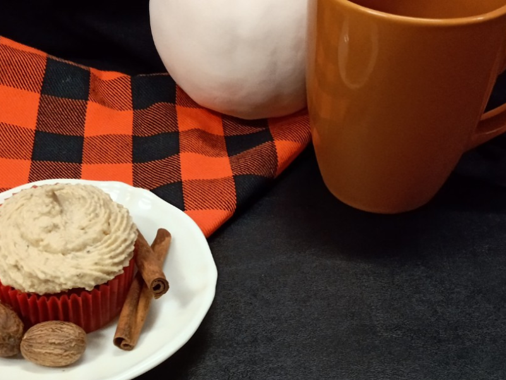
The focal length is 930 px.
Estimate how far from the lens the cupcake at pixel (x=60, y=255) is. (Unit: centimeters)
Answer:
38.0 centimetres.
Estimate how far from the lens the whole nutmeg at pixel (x=54, y=343) is. (Unit: centimeters)
Answer:
37.1 centimetres.
Estimate how far from the lens the cinnamon stick at pixel (x=139, y=299) is. (Unit: centimeters)
Answer:
40.2 centimetres.
